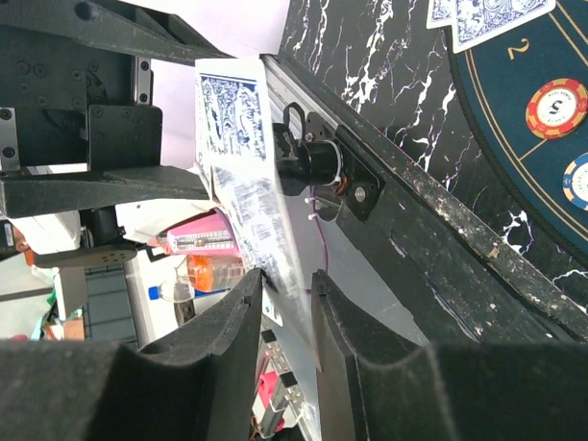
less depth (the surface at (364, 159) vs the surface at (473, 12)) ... The surface at (473, 12).
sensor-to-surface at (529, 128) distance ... 11.9 inches.
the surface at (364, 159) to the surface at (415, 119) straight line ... 3.9 inches.
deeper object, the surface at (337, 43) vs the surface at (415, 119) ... The surface at (337, 43).
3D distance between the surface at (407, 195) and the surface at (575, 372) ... 17.0 inches.
